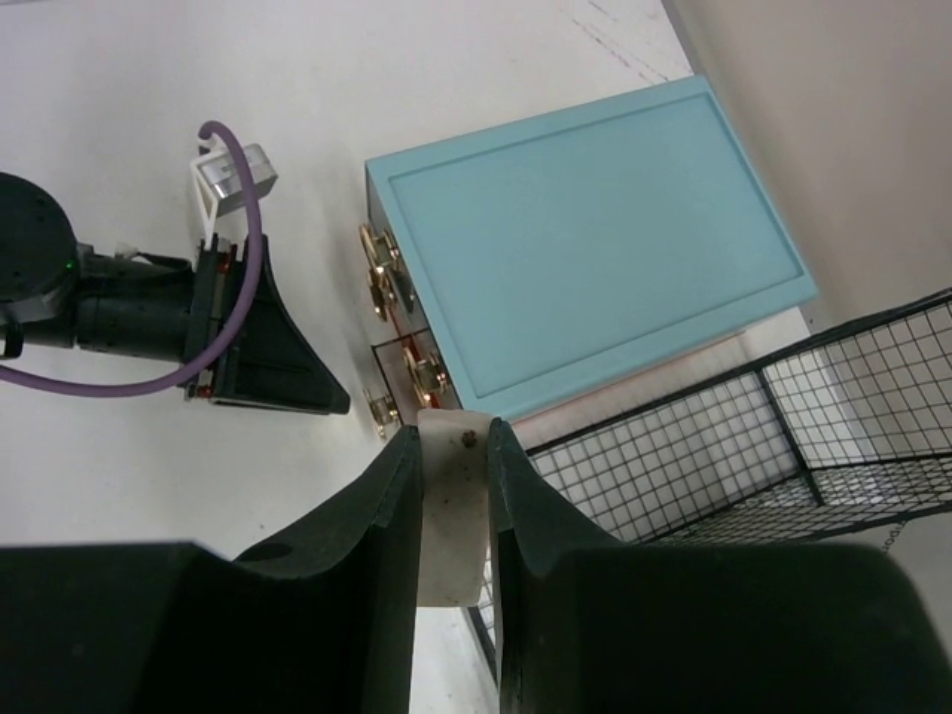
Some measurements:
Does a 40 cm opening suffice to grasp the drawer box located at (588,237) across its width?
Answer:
Yes.
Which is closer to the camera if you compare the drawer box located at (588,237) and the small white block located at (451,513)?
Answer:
small white block
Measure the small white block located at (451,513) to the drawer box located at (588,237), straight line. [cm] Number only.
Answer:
24.5
